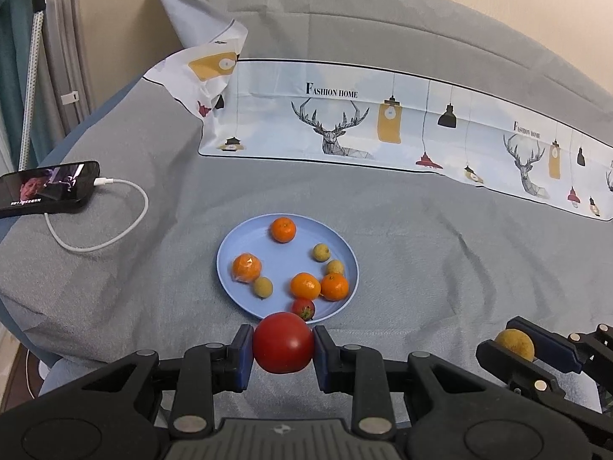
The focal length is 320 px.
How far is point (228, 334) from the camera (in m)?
0.37
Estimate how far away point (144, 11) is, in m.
0.65
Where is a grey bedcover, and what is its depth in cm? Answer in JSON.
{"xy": [442, 244], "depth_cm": 52.2}
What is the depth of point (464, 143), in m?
0.72
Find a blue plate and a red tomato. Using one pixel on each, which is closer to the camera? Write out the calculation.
Blue plate: pixel (281, 265), depth ≈ 45.4 cm
Red tomato: pixel (283, 348), depth ≈ 13.1 cm
Depths: 13.1 < 45.4
Closer to the camera: red tomato
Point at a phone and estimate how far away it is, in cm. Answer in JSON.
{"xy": [40, 189], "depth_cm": 26.7}
